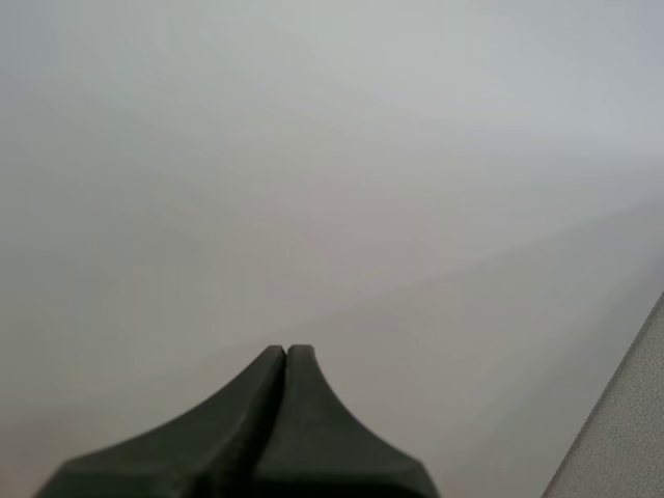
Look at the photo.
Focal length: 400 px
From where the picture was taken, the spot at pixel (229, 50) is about 32.4 centimetres away.
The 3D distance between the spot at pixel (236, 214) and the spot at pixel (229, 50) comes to 13.6 centimetres.
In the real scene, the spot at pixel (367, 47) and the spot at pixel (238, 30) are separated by 10.6 centimetres, point to point.
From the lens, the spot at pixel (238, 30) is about 32.0 centimetres away.
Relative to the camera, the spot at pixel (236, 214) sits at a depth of 36.8 centimetres.
